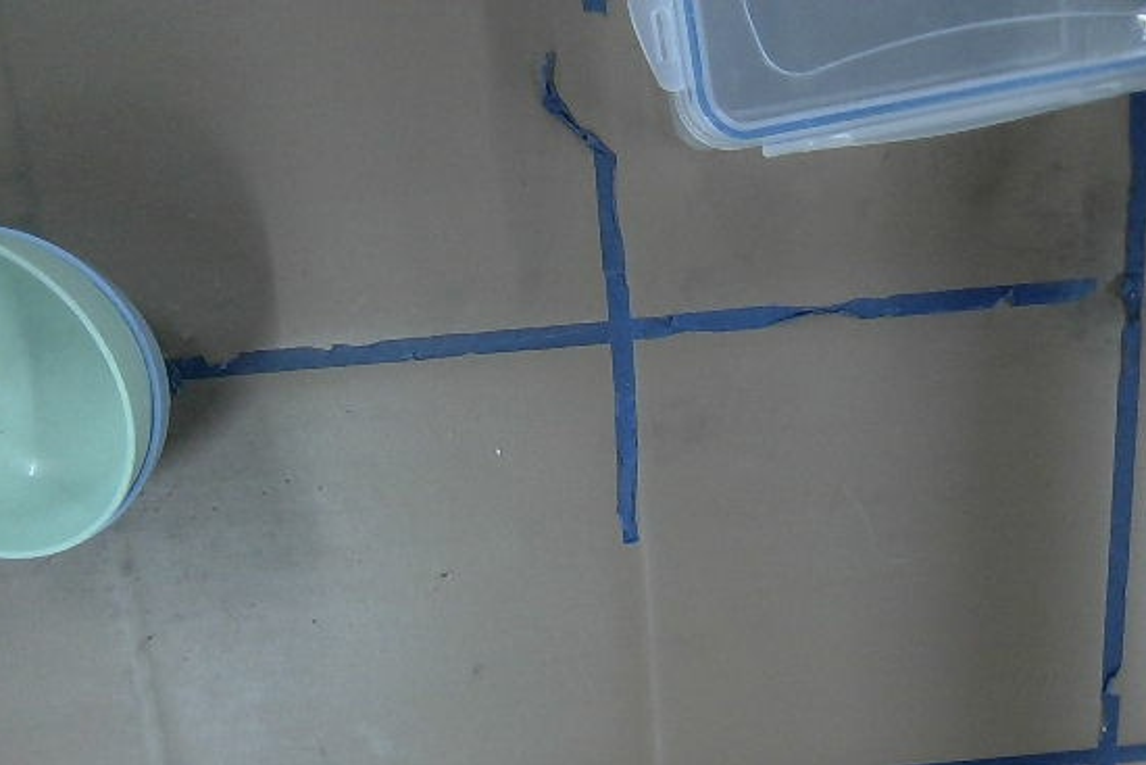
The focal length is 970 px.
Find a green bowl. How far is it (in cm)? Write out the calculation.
Position in the image: (30, 376)
Edge pixels: (32, 244), (32, 555)
Size in pixels = 555 - 244 = 311 px
True size: about 12.6 cm
Distance from the camera = focal length * true size / size in pixels = 970 * 12.6 / 311 = 39.3 cm
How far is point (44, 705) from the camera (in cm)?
47.6
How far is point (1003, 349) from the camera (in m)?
0.446
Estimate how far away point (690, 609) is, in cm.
47.2
